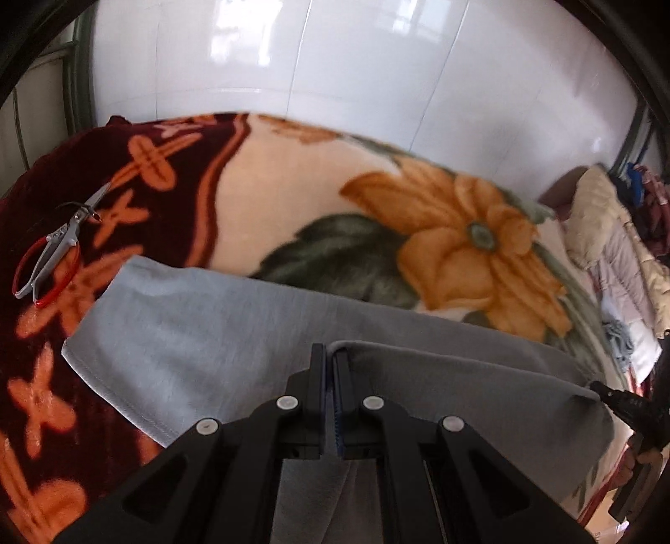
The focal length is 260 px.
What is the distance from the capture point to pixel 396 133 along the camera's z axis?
1.772 feet

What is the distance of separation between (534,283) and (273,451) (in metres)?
0.495

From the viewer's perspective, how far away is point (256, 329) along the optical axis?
0.607 feet

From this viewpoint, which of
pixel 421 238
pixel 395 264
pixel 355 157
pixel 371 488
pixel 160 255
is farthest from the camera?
pixel 355 157

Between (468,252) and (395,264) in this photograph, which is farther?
(468,252)

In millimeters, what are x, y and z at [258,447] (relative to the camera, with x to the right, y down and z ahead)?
(-18, 43, 57)

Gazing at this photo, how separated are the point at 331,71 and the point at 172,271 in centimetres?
52.0

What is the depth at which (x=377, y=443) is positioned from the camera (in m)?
0.065

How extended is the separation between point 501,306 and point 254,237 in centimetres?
31.6

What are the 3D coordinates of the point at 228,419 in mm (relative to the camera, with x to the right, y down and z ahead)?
(-58, 81, 133)

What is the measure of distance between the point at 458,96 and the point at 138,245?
2.370 feet

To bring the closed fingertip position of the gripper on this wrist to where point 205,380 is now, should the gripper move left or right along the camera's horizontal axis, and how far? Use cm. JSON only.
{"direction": "left", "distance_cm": 7.8}

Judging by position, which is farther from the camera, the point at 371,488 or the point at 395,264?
the point at 395,264

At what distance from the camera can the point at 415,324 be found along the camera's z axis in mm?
217

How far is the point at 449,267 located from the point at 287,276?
219 millimetres

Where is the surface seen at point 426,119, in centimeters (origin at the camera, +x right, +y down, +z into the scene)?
(25.4, -41.6, 50.7)

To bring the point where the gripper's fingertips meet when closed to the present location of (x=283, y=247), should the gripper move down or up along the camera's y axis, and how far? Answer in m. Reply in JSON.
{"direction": "up", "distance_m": 0.075}

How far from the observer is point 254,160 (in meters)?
0.332

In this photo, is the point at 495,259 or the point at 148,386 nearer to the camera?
the point at 148,386

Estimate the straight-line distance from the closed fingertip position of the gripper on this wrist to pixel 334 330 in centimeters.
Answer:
6.8

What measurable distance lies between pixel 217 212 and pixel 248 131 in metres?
0.211

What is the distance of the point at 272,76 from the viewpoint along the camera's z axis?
409 mm

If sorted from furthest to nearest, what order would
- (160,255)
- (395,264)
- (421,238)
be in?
(421,238)
(395,264)
(160,255)

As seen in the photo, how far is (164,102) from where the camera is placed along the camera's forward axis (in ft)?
1.307

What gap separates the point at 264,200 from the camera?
301mm

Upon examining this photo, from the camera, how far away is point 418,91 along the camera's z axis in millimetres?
446

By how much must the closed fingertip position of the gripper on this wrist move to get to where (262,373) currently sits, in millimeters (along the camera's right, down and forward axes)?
(-41, 24, 32)
